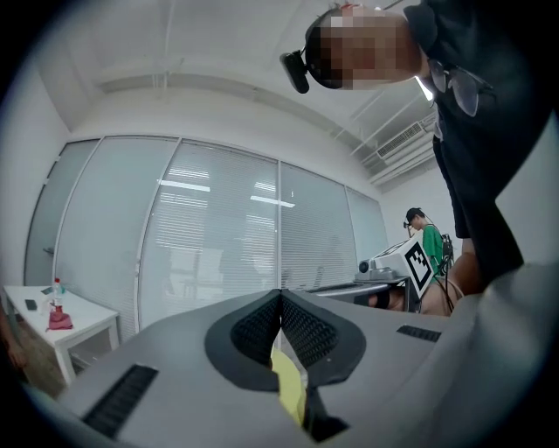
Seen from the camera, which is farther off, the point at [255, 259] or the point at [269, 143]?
the point at [269, 143]
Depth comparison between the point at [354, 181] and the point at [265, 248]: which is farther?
the point at [354, 181]
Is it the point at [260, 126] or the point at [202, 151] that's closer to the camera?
the point at [202, 151]
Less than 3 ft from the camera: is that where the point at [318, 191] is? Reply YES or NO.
NO
